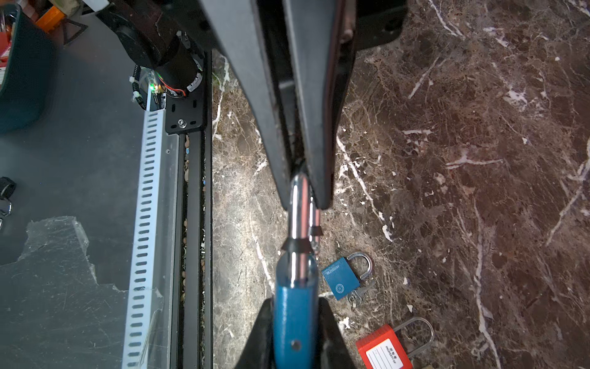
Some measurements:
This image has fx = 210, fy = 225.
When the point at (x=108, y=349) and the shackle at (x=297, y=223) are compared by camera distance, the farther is the point at (x=108, y=349).
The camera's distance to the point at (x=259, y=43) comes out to 6 cm.
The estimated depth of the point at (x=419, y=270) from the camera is 26 cm.
